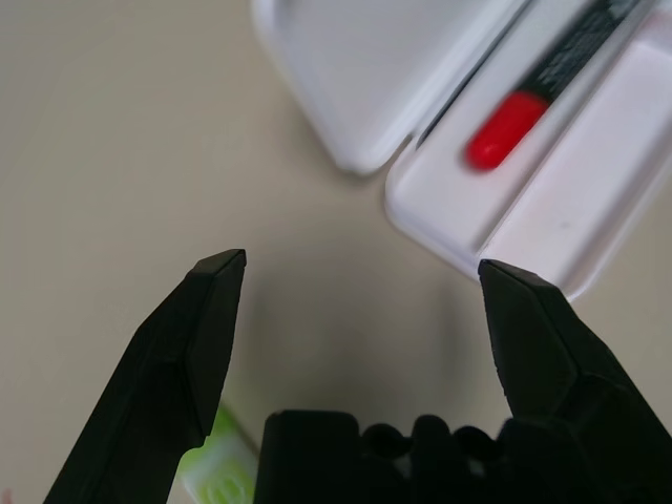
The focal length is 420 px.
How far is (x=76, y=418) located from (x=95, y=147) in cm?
13.2

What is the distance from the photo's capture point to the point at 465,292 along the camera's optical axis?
0.164 metres

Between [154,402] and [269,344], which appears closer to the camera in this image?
[154,402]

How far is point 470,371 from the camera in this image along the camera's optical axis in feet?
0.514

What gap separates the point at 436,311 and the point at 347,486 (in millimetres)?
118

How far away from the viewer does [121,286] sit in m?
0.189

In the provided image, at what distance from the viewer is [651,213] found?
0.534 feet

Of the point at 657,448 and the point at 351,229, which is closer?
the point at 657,448

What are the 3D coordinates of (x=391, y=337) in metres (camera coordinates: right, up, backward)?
(0.022, -0.034, -0.165)

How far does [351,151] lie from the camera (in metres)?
0.159

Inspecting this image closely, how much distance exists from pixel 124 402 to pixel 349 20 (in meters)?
0.128

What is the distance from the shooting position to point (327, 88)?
0.140m

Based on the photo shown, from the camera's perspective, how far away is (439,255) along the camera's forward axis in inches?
6.64

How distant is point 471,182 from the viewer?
0.174 m

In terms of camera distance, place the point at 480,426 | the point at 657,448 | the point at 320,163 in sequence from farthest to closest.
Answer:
the point at 320,163 > the point at 480,426 > the point at 657,448

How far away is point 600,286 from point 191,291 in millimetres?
149

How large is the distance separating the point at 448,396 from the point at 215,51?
0.663 ft

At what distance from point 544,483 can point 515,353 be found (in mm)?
48

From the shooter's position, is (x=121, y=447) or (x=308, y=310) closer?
(x=121, y=447)

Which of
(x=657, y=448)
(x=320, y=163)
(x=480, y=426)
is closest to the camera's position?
(x=657, y=448)

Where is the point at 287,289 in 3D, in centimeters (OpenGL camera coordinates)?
(-2.1, -1.5, -17.7)

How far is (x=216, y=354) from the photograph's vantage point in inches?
3.83

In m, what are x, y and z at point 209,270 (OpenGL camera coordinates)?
(-0.031, -0.004, -0.103)
